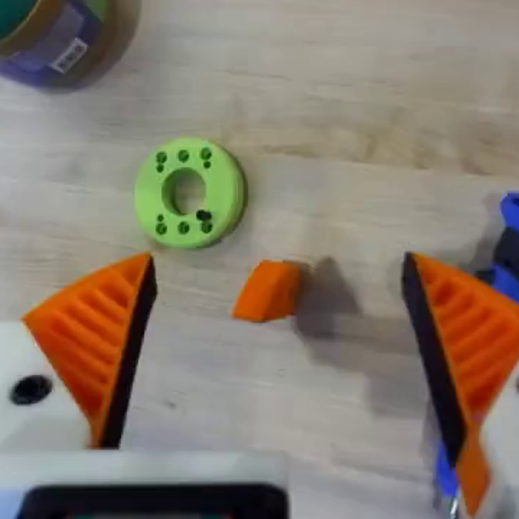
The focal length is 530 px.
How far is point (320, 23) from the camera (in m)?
0.418
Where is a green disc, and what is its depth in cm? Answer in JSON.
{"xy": [186, 156], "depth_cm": 42.5}
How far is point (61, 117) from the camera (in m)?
0.469
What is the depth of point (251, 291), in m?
0.334
